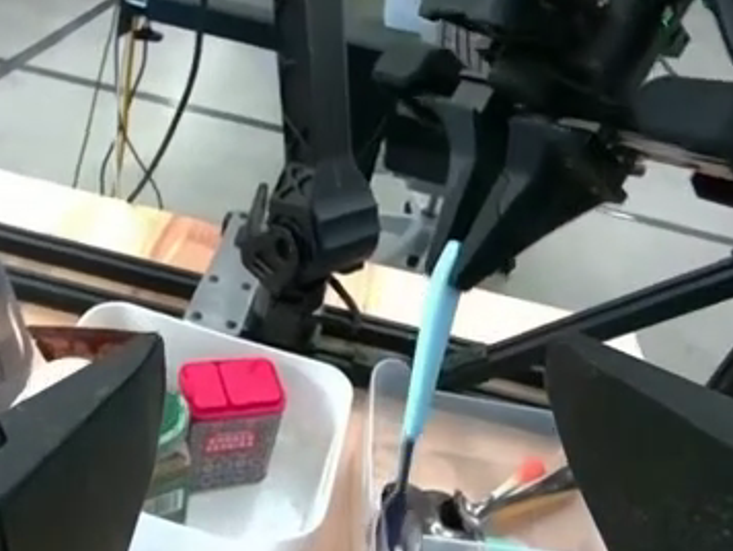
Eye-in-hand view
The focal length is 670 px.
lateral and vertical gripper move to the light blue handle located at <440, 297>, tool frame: 5.1 cm to the right, 6.5 cm down.
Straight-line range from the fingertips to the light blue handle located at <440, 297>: 18.8 cm.
